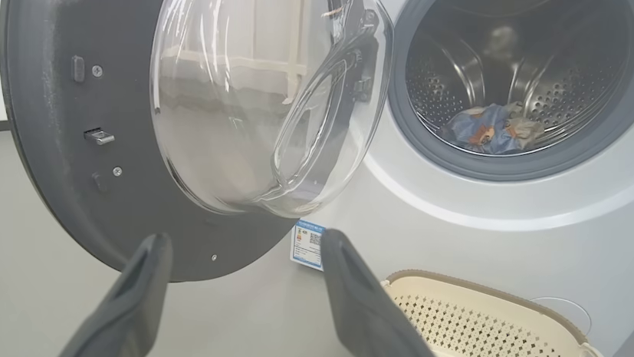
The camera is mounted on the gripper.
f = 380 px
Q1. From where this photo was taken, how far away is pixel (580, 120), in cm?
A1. 55.9

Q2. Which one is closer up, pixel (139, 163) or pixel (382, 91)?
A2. pixel (139, 163)

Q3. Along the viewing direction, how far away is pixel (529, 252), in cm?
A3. 61.3

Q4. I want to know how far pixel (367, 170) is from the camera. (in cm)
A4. 64.2

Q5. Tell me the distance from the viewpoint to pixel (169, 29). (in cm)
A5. 26.0

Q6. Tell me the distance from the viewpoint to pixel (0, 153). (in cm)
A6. 119.3

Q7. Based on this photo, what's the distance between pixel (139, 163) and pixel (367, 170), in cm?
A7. 42.6

